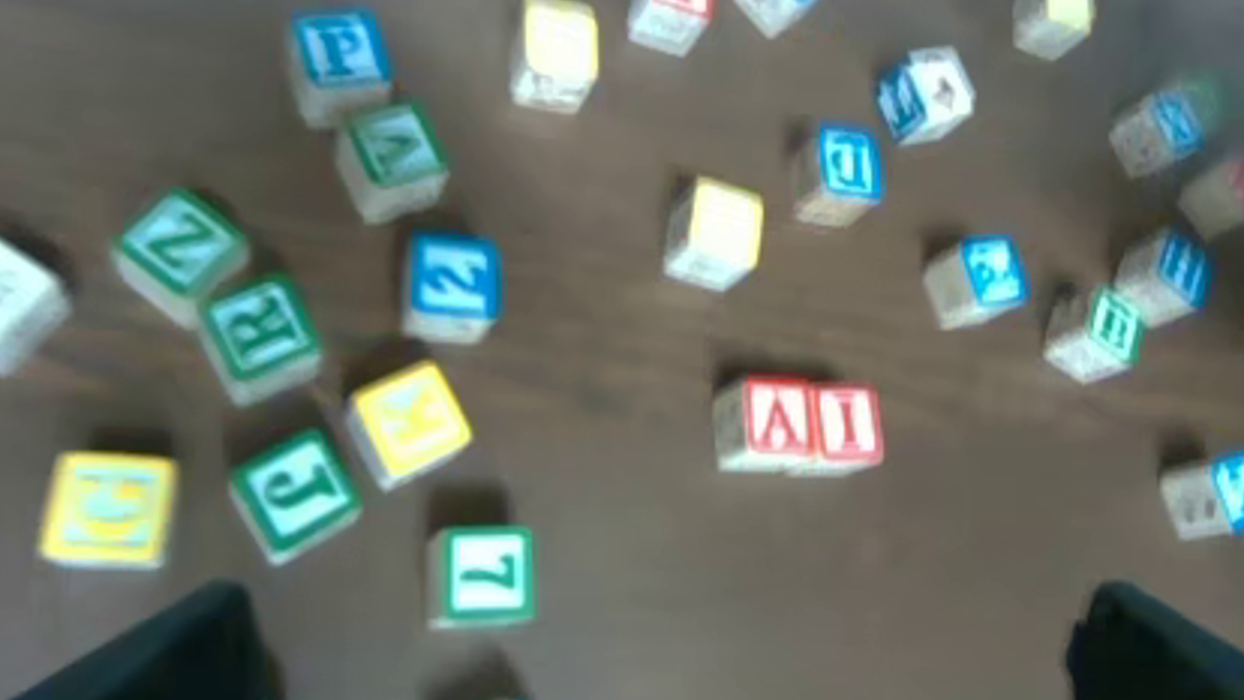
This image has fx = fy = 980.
### Tell me how wide the cream fish block at (716, 229) is. (Unit: cm)
3.7 centimetres

### Work out how far the cream fish block at (716, 229) is from the camera's viewpoint. (Unit: cm)
39.6 centimetres

